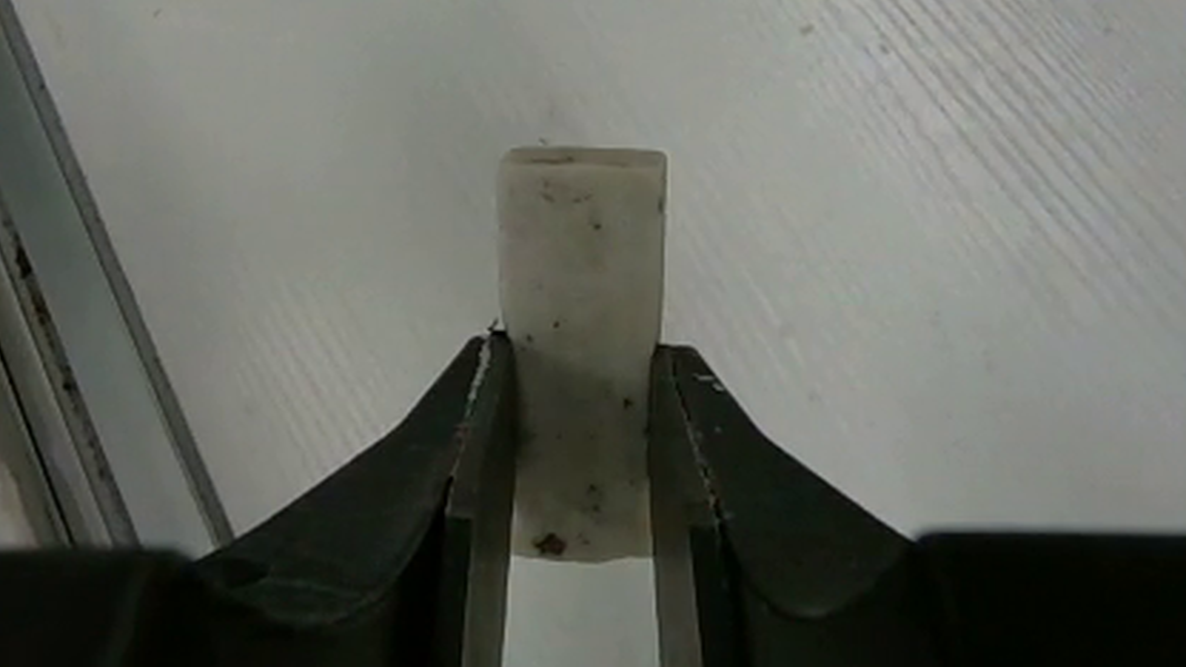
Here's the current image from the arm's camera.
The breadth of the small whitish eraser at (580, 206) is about 1.7 cm.
